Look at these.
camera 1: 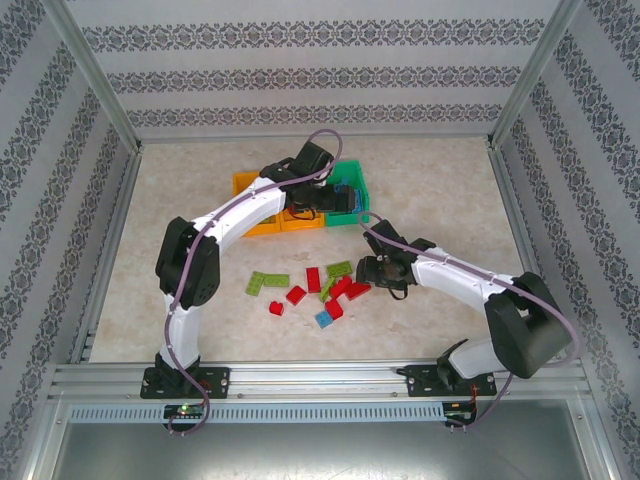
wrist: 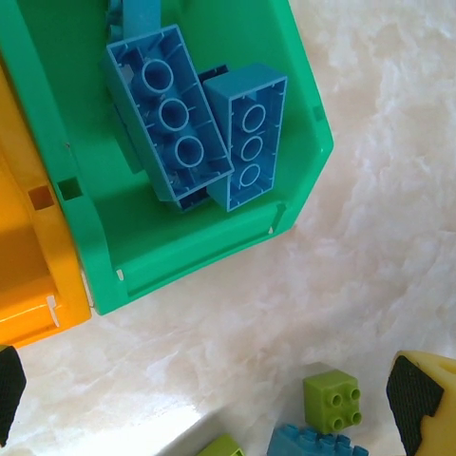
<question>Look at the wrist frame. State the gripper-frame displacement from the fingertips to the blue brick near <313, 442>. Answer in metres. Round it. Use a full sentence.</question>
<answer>The three-part move needed to put the fingertips on the blue brick near <313, 442> is 0.07m right, 0.15m down and 0.09m forward.</answer>
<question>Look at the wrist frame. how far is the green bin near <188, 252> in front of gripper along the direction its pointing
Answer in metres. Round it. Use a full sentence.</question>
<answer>The axial distance from the jaws to the green bin near <188, 252> is 0.09m.</answer>
